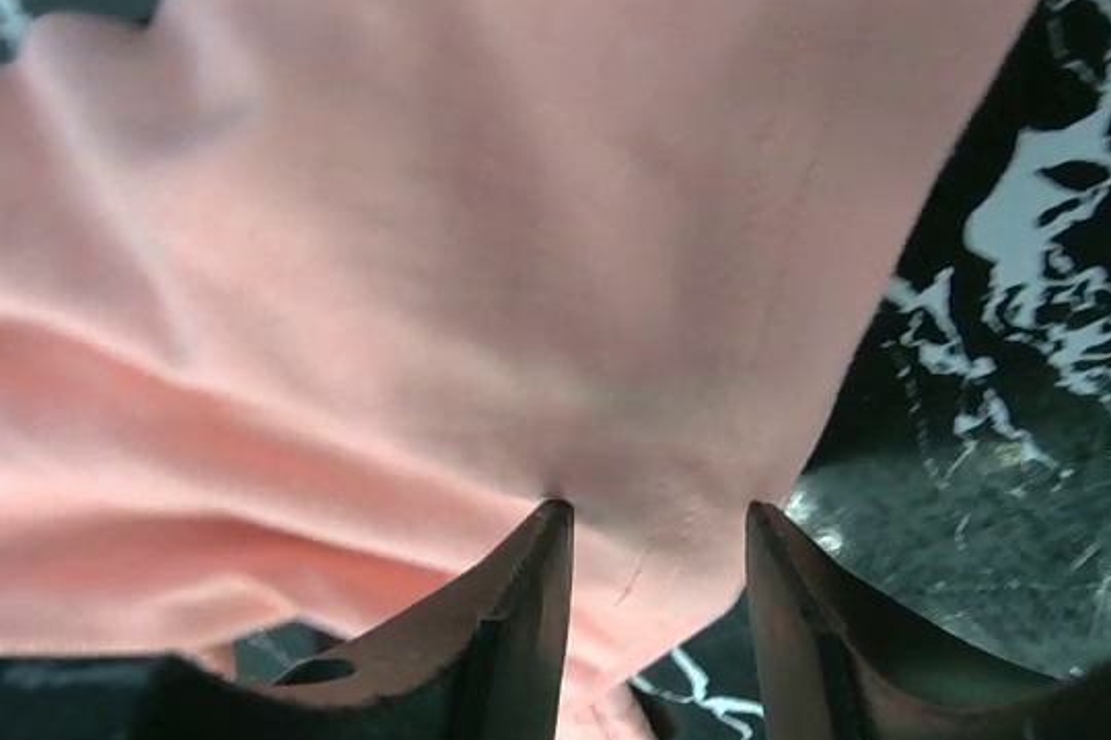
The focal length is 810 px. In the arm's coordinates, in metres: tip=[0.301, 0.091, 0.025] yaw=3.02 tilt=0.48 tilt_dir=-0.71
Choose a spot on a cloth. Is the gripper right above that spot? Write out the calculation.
Cloth: pixel (445, 223)
Going straight down, the gripper lands at: (667, 507)
Gap right in the picture ≈ -0.039 m
Gap up in the picture ≈ 0.052 m
Picture right, in the arm's axes = (cos(yaw), sin(yaw)) = (cos(3.02), sin(3.02)) = (-0.993, 0.121)
Picture up, in the arm's axes = (-sin(yaw), cos(yaw)) = (-0.121, -0.993)
Move = gap right · picture right + gap up · picture up = -0.039 · (-0.993, 0.121) + 0.052 · (-0.121, -0.993) = (0.032, -0.056) m
Goal = tip + move = (0.301, 0.091) + (0.032, -0.056) = (0.333, 0.035) m
Distance to move = √(0.032² + (-0.056)²) = 0.064 m
Lined up (within 0.02 m)? 0.064 ≥ 0.02, so no
